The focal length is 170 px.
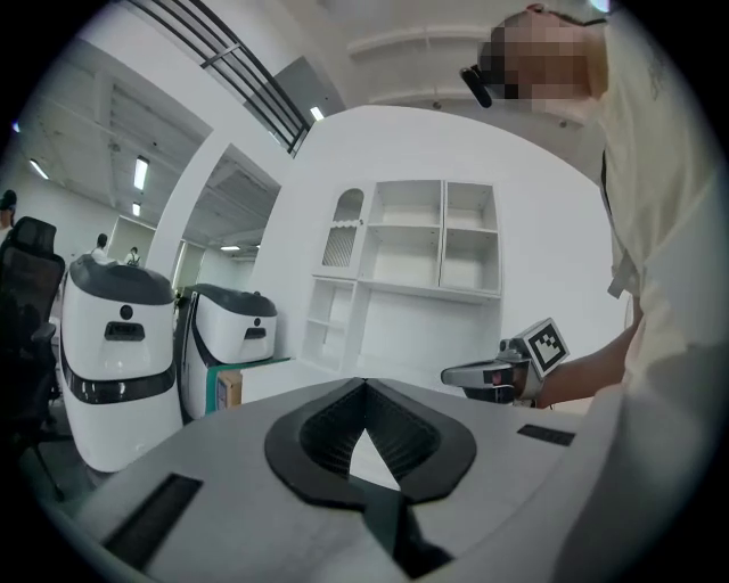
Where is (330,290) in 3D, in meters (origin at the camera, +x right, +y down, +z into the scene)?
(-0.238, -0.006, 1.180)

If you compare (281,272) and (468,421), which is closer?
(468,421)

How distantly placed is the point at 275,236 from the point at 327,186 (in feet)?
2.410

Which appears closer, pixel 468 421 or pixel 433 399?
pixel 468 421

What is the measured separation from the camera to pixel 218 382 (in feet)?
2.040

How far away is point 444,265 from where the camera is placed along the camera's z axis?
0.996 meters

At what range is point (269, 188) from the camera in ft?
6.096

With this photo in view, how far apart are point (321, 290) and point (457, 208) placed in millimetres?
1064

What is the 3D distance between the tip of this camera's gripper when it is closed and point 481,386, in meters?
0.200

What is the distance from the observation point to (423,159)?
117.0 cm

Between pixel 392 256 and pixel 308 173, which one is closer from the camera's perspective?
pixel 392 256

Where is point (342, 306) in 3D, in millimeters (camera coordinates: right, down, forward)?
(-159, 106, 1191)

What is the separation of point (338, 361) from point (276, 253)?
1.195 metres

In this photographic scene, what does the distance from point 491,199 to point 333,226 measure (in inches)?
37.26

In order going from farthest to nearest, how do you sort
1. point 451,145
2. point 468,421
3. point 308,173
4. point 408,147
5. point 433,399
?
1. point 308,173
2. point 408,147
3. point 451,145
4. point 433,399
5. point 468,421

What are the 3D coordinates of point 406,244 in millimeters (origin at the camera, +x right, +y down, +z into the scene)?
(269, -313, 1086)

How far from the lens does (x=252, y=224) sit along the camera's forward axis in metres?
3.158

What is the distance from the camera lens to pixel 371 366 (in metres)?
1.033

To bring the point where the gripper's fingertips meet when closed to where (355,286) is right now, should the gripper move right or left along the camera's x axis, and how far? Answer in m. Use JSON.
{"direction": "left", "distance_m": 0.056}

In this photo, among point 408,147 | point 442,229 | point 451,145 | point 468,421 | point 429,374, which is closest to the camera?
point 468,421

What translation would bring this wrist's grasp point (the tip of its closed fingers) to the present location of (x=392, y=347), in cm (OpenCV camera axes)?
(16.1, 29.3, 91.0)

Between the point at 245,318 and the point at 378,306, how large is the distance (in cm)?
82.5

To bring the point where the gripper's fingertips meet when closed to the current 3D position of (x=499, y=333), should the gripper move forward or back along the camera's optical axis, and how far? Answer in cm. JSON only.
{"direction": "forward", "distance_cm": 52.3}

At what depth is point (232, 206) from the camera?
2490mm

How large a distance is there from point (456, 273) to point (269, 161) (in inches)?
88.28

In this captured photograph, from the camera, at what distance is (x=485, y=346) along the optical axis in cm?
74.0

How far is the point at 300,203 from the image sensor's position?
1.572 meters
